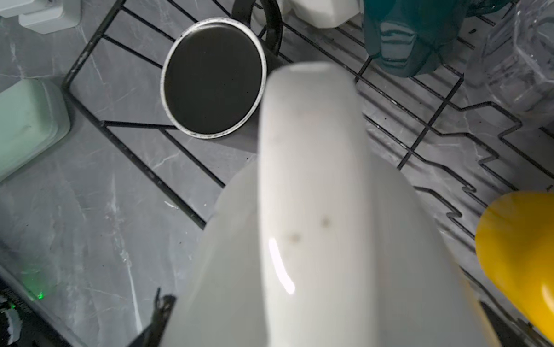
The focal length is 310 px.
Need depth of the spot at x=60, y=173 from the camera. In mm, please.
Around 421 millimetres.

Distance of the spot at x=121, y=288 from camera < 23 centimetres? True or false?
False.

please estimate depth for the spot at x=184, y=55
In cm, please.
Close to 22.1 centimetres.

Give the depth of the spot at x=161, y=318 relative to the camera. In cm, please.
About 9.0 centimetres.

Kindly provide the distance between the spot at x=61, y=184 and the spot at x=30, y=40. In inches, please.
About 7.5 inches apart.

